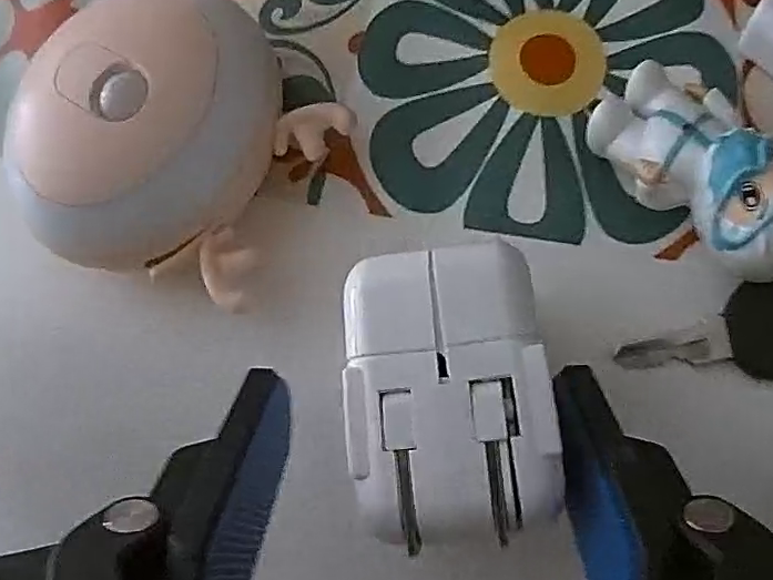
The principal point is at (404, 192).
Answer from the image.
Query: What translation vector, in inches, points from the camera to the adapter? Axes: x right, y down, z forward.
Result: [0.1, 1.0, 3.6]
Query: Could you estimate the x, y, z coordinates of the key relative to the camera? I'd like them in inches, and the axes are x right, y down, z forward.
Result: [2.5, 1.1, 4.9]
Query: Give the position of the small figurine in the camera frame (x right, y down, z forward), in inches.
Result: [2.1, -0.3, 4.6]
